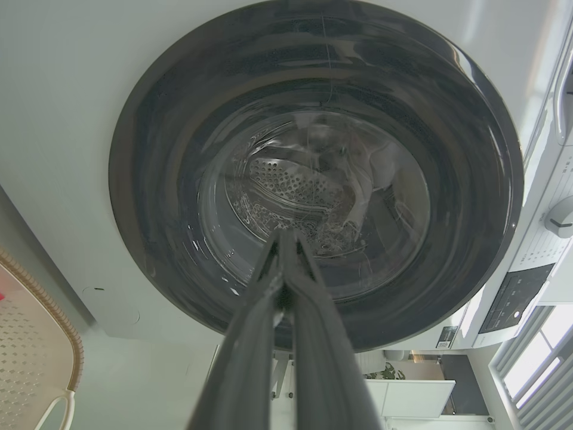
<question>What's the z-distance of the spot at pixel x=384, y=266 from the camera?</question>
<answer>about 40.7 cm</answer>
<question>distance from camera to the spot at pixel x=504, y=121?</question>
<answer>about 25.2 cm</answer>
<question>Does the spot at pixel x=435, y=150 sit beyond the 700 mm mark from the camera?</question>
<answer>no</answer>
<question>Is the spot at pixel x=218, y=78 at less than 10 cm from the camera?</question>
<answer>no</answer>
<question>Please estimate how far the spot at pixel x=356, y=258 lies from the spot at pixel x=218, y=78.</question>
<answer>about 30.1 cm</answer>
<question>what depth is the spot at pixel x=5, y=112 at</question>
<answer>about 31.3 cm</answer>
